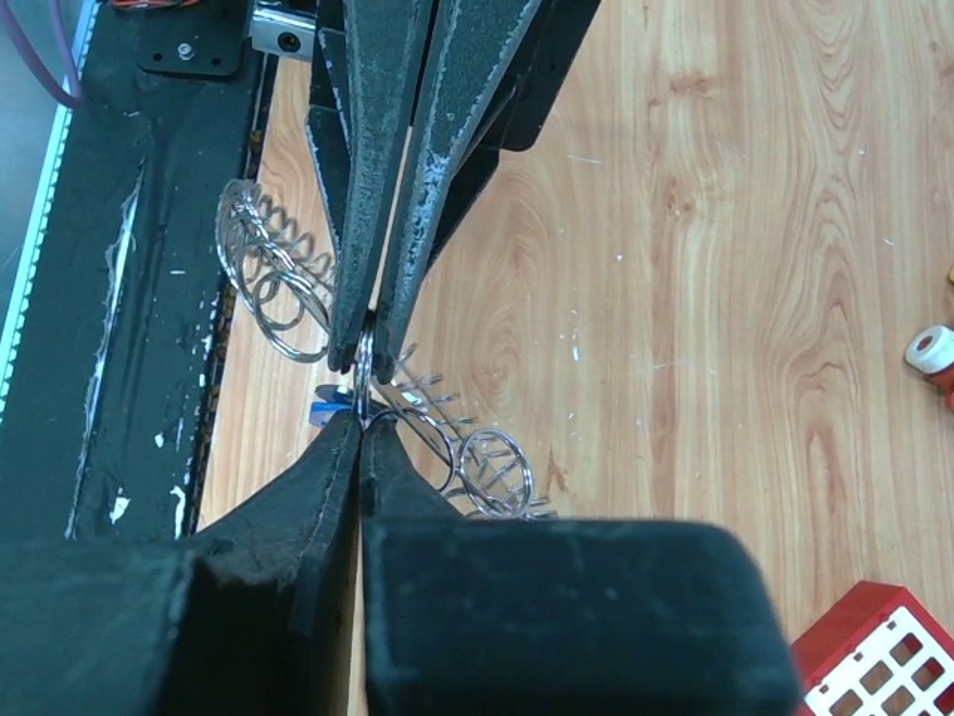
Q1. Test item: indicate whether the red block near [904, 657] is located left or right of the gripper. Answer in a sentence.
A1. I'd say right.

